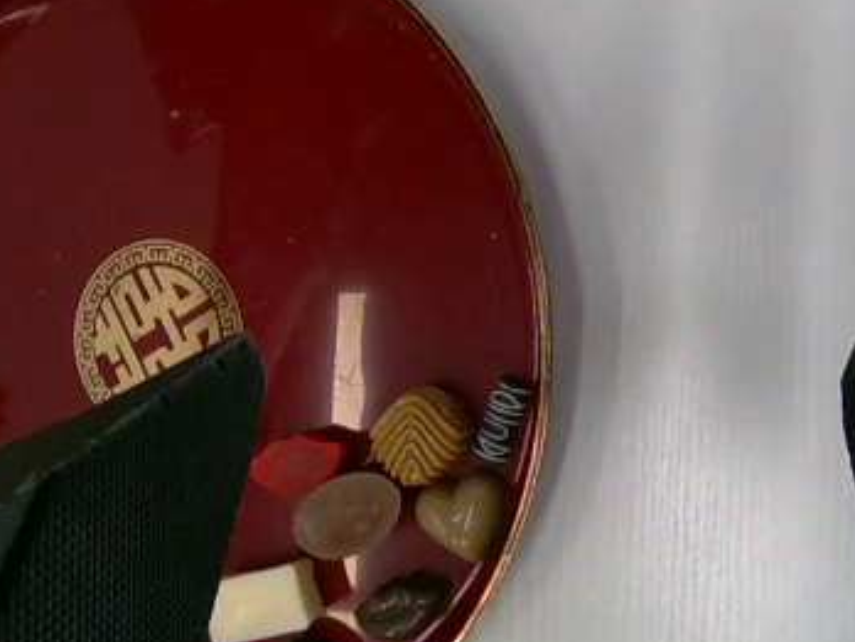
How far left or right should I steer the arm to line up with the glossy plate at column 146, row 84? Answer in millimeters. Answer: left 149
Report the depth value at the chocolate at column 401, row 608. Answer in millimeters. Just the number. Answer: 304
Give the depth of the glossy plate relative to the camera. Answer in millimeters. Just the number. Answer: 343
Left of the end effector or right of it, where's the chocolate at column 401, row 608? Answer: left
